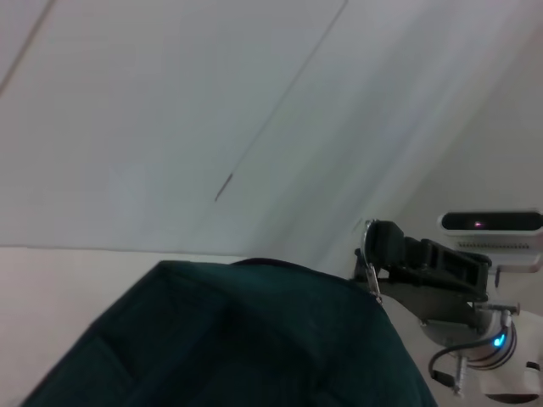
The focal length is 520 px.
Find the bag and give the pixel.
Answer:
(255, 340)

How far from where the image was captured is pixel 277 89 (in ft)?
2.264

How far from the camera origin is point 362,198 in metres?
1.285

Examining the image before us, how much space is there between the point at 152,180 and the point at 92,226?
0.282 feet

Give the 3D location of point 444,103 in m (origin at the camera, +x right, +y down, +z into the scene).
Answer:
(0.447, -0.257, 1.309)

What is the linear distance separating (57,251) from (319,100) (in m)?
0.442

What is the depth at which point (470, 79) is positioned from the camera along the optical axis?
4.409 ft

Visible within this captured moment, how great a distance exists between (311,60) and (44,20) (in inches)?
15.63

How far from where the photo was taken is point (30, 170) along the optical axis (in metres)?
0.470

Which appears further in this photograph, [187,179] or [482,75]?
[482,75]

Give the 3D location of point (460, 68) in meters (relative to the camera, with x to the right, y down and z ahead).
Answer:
(0.456, -0.325, 1.227)

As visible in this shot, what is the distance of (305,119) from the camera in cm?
80.4

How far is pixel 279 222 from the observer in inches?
38.73

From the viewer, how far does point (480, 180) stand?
159.0cm

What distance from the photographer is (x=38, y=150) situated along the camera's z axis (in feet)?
1.522

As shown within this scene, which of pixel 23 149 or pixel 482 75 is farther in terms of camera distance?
pixel 482 75

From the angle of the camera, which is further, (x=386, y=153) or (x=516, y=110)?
(x=516, y=110)

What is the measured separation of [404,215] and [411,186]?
113 millimetres
